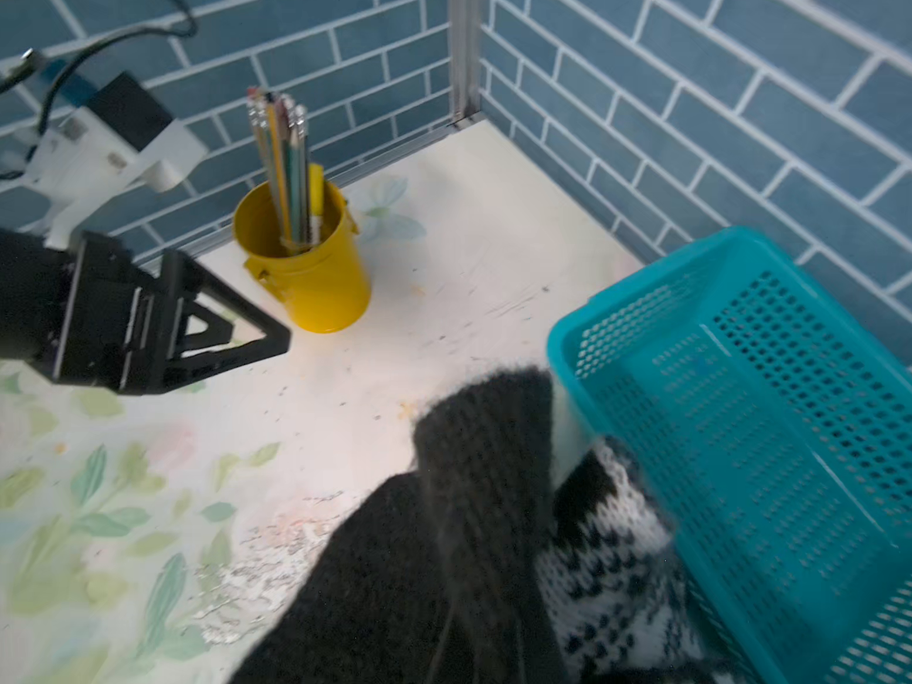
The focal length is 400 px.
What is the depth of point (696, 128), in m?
0.396
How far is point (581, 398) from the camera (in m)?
0.304
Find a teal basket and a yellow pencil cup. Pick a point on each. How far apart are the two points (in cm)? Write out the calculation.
Teal basket: pixel (860, 542), depth ≈ 38.1 cm
Yellow pencil cup: pixel (317, 280), depth ≈ 37.2 cm
Gap in the image plane ≈ 57.2 cm
Depth gap = 38.1 − 37.2 = 0.9 cm
Straight-line distance = √(gap in the image plane² + depth gap²) = √(57.2² + 0.9²) = 57.2 cm
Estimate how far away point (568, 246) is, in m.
0.537
